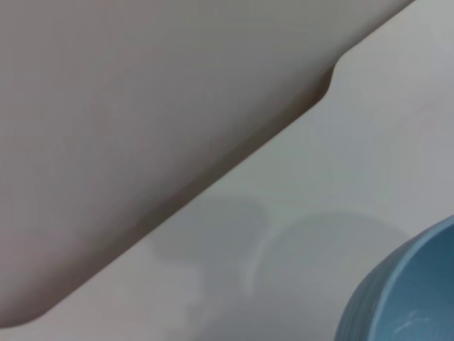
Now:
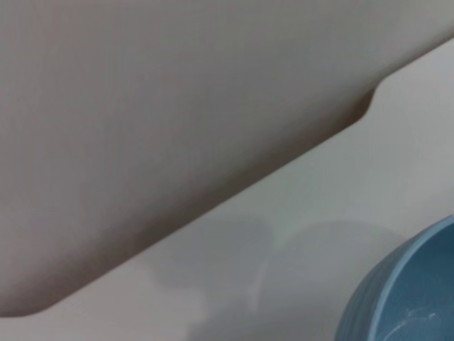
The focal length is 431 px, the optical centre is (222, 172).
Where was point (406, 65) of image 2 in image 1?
[363, 40]
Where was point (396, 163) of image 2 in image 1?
[358, 139]
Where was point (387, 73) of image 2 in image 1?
[345, 50]
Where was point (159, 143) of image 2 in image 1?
[126, 149]
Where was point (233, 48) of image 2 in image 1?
[185, 52]
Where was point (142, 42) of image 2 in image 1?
[92, 61]
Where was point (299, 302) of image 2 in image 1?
[276, 282]
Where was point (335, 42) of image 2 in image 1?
[286, 30]
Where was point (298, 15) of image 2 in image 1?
[244, 11]
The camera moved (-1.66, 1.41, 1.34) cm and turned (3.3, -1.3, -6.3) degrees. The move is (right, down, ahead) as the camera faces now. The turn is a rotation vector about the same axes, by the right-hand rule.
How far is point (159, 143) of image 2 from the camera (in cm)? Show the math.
Match in image 1: (126, 149)
Lens distortion: small
Without the rotation = (126, 149) rotated by (-3.3, 1.3, 6.3) degrees = (138, 164)
Shift in x = 138 - 159 = -21 px
Pixels from centre = 138 - 222 = -84 px
Depth = (focal length · move right - pixels from centre · move ahead) / shift = (431 · (-1.66) - (-84) · 1.34) / (-21) = (-715.46 - (-112.56)) / (-21) = -602.9 / (-21) = 28.7 cm
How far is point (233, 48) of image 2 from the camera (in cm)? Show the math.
Match in image 1: (185, 52)
Lens distortion: small
Without the rotation = (185, 52) rotated by (-3.3, 1.3, 6.3) degrees = (207, 76)
Shift in y = 76 - 48 = 28 px
Pixels from centre = 76 - 172 = -96 px
Depth = (focal length · move down - pixels from centre · move ahead) / shift = (431 · 1.41 - (-96) · 1.34) / 28 = (607.71 - (-128.64)) / 28 = 736.35 / 28 = 26.3 cm
